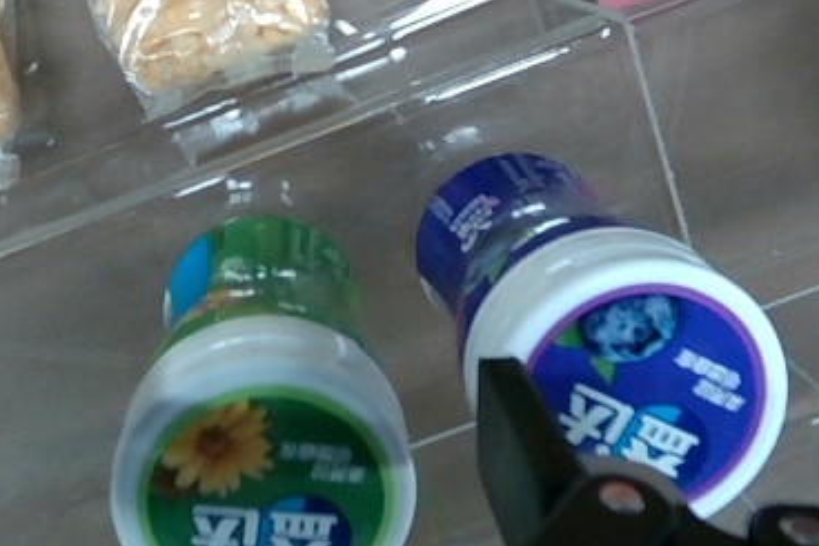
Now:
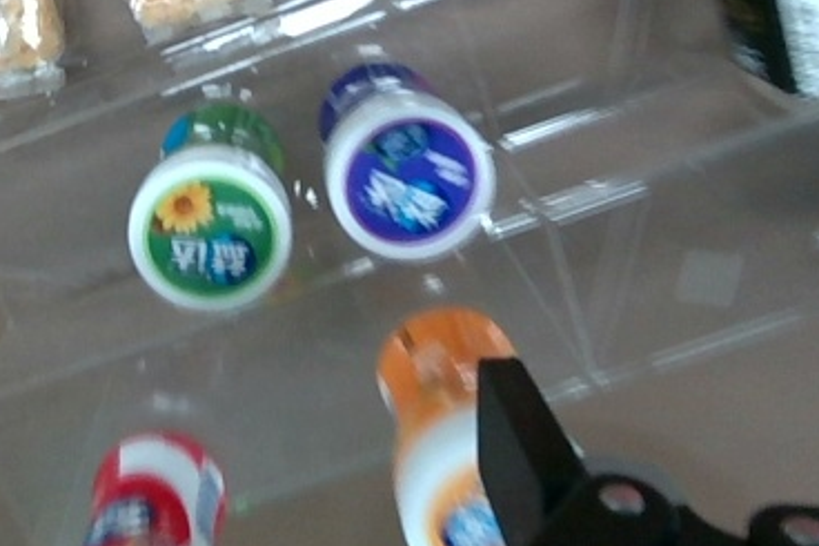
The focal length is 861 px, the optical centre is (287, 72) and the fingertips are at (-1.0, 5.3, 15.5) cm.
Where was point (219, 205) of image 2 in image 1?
[284, 441]
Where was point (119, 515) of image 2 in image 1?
out of view
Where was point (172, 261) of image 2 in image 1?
[192, 545]
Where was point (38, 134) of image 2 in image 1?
out of view
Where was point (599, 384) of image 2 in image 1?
out of view
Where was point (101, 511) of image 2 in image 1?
out of view
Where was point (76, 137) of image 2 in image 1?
[38, 261]
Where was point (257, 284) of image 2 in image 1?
out of view
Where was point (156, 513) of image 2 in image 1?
out of view
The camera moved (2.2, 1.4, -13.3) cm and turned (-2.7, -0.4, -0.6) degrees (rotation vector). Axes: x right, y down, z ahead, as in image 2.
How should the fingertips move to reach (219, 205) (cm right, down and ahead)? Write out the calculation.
Same point in image 1: (284, 441)
Lens distortion: small
Corrected for the turn = (284, 441) rotated by (2.7, 0.4, 0.6) degrees = (286, 394)
Disparity in y = 394 - 205 = 189 px
Pixels from centre = 394 - 72 = 322 px
Depth = (focal length * move down - pixels from centre * move ahead) / disparity = (861 * 1.4 - 322 * (-13.3)) / 189 = (1205.4 - (-4282.6)) / 189 = 5488 / 189 = 29.0 cm
Right of the camera = (x - centre x) * depth / focal length = (219 - 287) * 29.0 / 861 = -2.3 cm
Down from the camera = (y - centre y) * depth / focal length = (205 - 72) * 29.0 / 861 = 4.5 cm
From the fingertips = (right, down, depth) - fingertips = (-2.3, 4.5, 29.0) - (-1.0, 5.3, 15.5) = (-1.3, -0.8, 13.5) cm
Between the fingers? no
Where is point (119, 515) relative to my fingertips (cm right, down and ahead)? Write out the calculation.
Same point in image 1: out of view, so can't triangulate
Estimated depth ~ 28.5 cm
Right of the camera = (x - centre x) * depth / focal length = (119 - 287) * 28.5 / 861 = -5.6 cm
Down from the camera = (y - centre y) * depth / focal length = (515 - 72) * 28.5 / 861 = 14.7 cm
From the fingertips = (right, down, depth) - fingertips = (-5.6, 14.7, 28.5) - (-1.0, 5.3, 15.5) = (-4.6, 9.4, 13.0) cm
Between the fingers? no
